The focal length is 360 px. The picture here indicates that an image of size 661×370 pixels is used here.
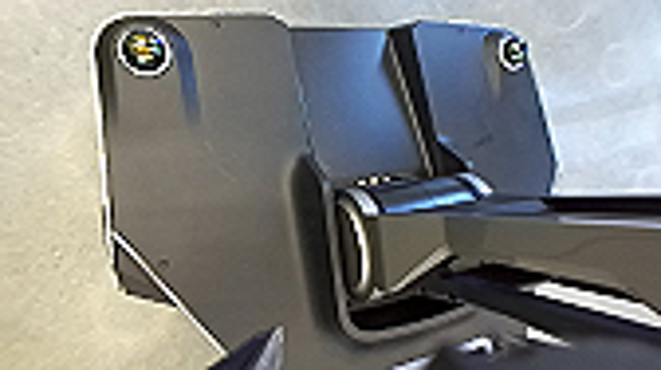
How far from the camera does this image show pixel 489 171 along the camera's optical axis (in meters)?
0.536

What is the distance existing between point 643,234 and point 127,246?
40.9cm

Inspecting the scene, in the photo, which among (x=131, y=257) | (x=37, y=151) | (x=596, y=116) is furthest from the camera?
(x=596, y=116)

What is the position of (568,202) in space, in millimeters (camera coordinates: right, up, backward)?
(195, -14, -292)

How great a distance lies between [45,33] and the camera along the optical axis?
60.8 cm

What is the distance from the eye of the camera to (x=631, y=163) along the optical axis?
1126 mm

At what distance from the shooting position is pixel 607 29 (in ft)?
3.681

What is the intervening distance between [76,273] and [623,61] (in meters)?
1.576

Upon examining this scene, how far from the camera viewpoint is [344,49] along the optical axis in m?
0.538

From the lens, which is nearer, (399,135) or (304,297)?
(304,297)

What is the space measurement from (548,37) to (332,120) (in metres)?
0.899

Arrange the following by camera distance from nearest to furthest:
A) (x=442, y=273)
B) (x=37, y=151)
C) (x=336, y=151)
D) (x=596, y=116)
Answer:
(x=442, y=273), (x=336, y=151), (x=37, y=151), (x=596, y=116)

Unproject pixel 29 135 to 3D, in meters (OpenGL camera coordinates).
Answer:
(-0.511, 0.084, -0.605)

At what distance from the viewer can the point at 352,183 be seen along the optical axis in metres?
0.478

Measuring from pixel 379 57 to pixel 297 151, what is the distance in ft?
0.763

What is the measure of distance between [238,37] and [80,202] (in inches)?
17.10

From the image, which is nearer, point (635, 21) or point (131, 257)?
point (131, 257)

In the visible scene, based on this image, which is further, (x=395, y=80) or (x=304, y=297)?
(x=395, y=80)

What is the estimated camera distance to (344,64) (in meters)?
0.529

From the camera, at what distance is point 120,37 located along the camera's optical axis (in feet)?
1.259

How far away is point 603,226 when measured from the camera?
7.49 inches

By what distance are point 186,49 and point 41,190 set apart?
420 millimetres

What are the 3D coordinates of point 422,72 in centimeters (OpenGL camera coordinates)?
(13.7, 16.6, -52.7)
